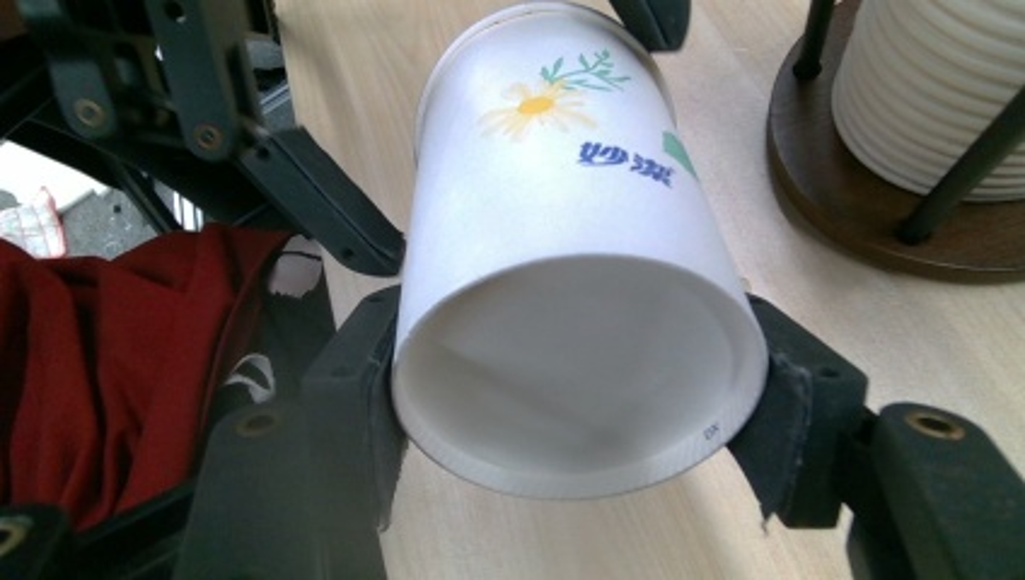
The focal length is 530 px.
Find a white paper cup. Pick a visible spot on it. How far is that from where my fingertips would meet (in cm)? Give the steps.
Where the fingertips would meet: pixel (553, 320), depth ≈ 11.2 cm
White paper cup: pixel (581, 356), depth ≈ 6.6 cm
Forward = object depth - fingertip depth = 6.6 - 11.2 = -4.6 cm
Right of the fingertips ≈ 0.0 cm
Down from the fingertips ≈ 0.2 cm
Straight-line distance = sqrt(forward^2 + right^2 + down^2) = sqrt((-4.6)^2 + 0.0^2 + 0.2^2) = 4.6 cm
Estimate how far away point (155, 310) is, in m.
0.290
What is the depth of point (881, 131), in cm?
14.3
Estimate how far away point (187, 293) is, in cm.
29.7
